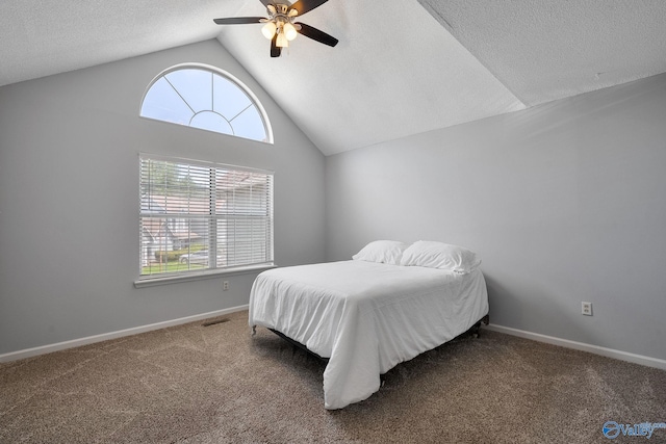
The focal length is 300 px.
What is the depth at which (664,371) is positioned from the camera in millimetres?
2217

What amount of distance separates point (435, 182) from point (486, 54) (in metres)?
1.64

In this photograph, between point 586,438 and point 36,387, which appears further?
point 36,387

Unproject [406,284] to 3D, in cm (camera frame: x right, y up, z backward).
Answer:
(56, -48, -227)

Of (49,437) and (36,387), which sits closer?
(49,437)

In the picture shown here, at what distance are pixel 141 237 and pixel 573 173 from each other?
428 centimetres

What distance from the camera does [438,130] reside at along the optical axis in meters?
3.57

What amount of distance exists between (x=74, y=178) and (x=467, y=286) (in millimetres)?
3813

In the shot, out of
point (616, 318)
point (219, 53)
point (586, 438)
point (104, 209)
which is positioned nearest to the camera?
point (586, 438)

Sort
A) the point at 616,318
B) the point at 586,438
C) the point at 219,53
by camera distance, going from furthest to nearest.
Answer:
the point at 219,53, the point at 616,318, the point at 586,438

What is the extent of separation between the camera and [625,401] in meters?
1.84

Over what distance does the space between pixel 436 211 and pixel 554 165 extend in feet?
3.99

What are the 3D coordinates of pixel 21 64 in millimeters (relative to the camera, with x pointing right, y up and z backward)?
(-2328, 1174, -2221)

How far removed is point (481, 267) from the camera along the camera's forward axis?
3234mm

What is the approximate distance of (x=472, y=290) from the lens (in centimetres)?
283

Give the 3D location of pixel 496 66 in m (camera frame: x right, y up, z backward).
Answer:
(1.25, 1.19, -2.27)

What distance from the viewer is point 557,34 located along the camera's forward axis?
1.85m

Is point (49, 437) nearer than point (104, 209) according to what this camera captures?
Yes

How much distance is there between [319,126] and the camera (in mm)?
4406

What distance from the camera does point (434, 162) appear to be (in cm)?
361

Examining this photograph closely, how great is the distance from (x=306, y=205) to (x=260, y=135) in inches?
48.6

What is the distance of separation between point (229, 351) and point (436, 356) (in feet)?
5.92

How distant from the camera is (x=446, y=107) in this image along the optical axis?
3.28 metres
